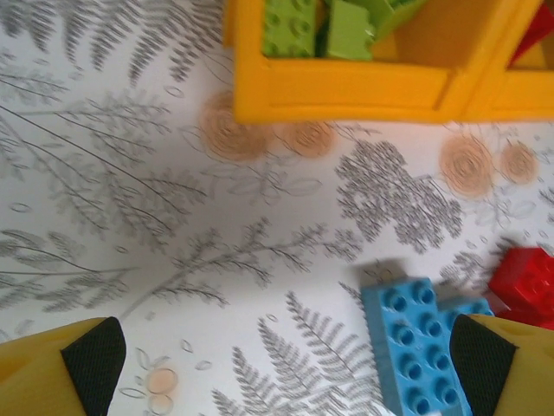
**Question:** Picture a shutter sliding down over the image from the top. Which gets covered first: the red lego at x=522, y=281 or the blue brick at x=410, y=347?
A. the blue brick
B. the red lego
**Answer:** B.

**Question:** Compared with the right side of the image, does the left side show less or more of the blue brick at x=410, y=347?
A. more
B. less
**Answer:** B.

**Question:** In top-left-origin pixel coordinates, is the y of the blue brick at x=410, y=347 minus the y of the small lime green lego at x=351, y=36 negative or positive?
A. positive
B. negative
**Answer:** A.

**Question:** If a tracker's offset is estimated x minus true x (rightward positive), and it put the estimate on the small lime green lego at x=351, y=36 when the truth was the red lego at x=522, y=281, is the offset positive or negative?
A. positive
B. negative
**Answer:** B.

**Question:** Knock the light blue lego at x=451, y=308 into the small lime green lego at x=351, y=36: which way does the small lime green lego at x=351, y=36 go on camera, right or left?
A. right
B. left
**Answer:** B.

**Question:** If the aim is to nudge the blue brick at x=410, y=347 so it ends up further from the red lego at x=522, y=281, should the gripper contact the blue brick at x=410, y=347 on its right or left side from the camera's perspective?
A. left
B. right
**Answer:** B.

